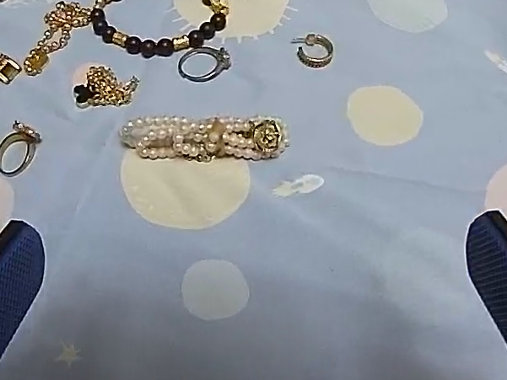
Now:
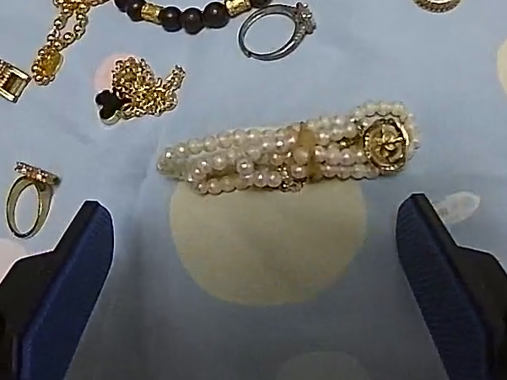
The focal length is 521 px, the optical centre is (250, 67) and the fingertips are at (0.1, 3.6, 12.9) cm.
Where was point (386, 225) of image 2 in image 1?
[263, 189]
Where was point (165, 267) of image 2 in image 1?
[114, 201]
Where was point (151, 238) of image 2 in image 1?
[106, 182]
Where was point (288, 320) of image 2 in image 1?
[194, 239]
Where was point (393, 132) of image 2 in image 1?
[273, 130]
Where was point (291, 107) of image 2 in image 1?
[208, 111]
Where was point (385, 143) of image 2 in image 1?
[266, 135]
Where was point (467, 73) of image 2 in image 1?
[326, 106]
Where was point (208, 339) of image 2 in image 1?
[140, 248]
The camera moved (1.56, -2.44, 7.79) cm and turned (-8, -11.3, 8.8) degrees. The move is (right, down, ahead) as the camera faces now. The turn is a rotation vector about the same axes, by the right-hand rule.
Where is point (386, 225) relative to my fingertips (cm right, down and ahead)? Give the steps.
Match in image 1: (263, 189)
Lens distortion: large, but it mostly cancels out here
With the camera's turn undone = (263, 189) rotated by (8, 11.3, -8.8) degrees = (379, 105)
Disparity in y = 105 − 225 = -120 px
Pixels from centre = 105 − 67 = 38 px
Depth = (focal length × move down − pixels from centre × move ahead) / disparity = (521 × (-2.44) − 38 × 7.79) / (-120) = (-1271.24 − 296.02) / (-120) = -1567.26 / (-120) = 13.1 cm
Right of the camera ≈ 3.6 cm
Down from the camera ≈ 4.2 cm
From the fingertips = (right, down, depth) − fingertips = (3.6, 4.2, 13.1) − (0.1, 3.6, 12.9) = (3.5, 0.6, 0.2) cm
If I closed now, would that point be between the fingertips? maybe
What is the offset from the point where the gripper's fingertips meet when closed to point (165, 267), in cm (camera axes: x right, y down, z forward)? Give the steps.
Match in image 1: (114, 201)
Lens distortion: large, but it mostly cancels out here
With the camera's turn undone = (114, 201) rotated by (8, 11.3, -8.8) degrees = (237, 134)
Disparity in y = 134 − 267 = -133 px
Pixels from centre = 134 − 67 = 67 px
Depth = (focal length × move down − pixels from centre × move ahead) / disparity = (521 × (-2.44) − 67 × 7.79) / (-133) = (-1271.24 − 521.93) / (-133) = -1793.17 / (-133) = 13.5 cm
Right of the camera ≈ -2.3 cm
Down from the camera ≈ 5.5 cm
From the fingertips = (right, down, depth) − fingertips = (-2.3, 5.5, 13.5) − (0.1, 3.6, 12.9) = (-2.4, 1.9, 0.6) cm
If I closed now, would that point be between the fingertips? no
